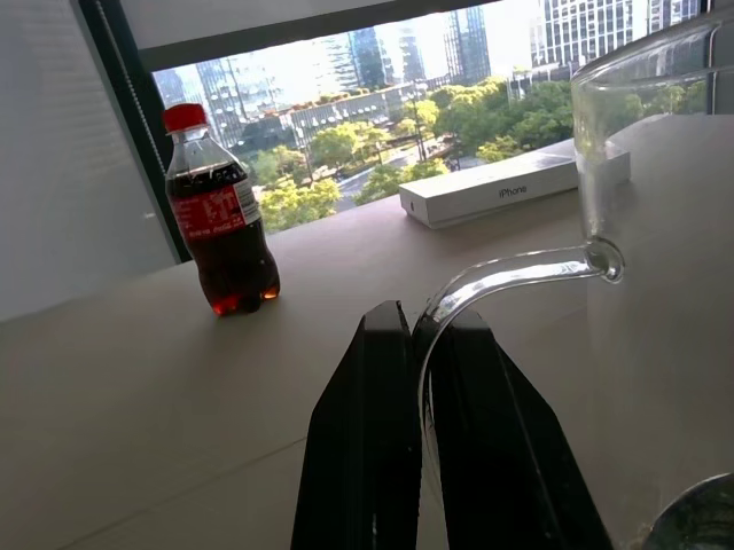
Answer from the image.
Prompt: How far into the scene is the dark cola bottle at x=220, y=219, counting from the camera (m)? Number only.
Response: 0.313

Prompt: How far into the scene is the flat white rectangular carton at x=496, y=190, counting from the camera (m)? Number only.
Response: 0.437

Prompt: How far into the scene is pixel x=470, y=352, counting from the camera (m)? Number only.
Response: 0.073

